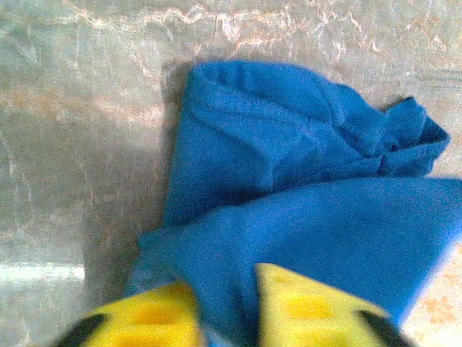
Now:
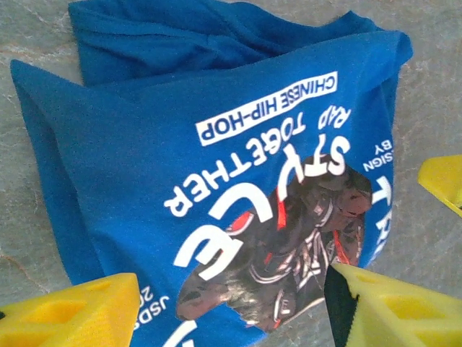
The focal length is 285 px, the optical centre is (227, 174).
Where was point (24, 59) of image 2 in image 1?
[112, 120]
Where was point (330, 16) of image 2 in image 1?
[394, 96]
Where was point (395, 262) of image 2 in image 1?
hidden
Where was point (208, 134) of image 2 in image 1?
moved
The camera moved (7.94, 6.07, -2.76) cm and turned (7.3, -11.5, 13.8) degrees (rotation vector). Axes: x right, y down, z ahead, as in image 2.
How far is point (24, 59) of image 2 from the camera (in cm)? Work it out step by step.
Same point in image 1: (112, 120)
Lens distortion: small
Corrected for the turn = (112, 120) rotated by (-7.3, 11.5, -13.8) degrees = (170, 179)
Parallax in x = 170 - 24 = 146 px
Pixels from centre = 170 - 227 = -57 px
Depth = (focal length * move right - pixels from centre * move ahead) / parallax = (285 * 7.94 - (-57) * (-2.76)) / 146 = (2262.9 - 157.32) / 146 = 2105.58 / 146 = 14.4 cm
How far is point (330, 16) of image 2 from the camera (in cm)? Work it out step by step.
Same point in image 1: (394, 96)
Lens distortion: small
Corrected for the turn = (394, 96) rotated by (-7.3, 11.5, -13.8) degrees = (450, 77)
Parallax in x = 450 - 330 = 120 px
Pixels from centre = 450 - 227 = 223 px
Depth = (focal length * move right - pixels from centre * move ahead) / parallax = (285 * 7.94 - 223 * (-2.76)) / 120 = (2262.9 - (-615.48)) / 120 = 2878.38 / 120 = 24.0 cm
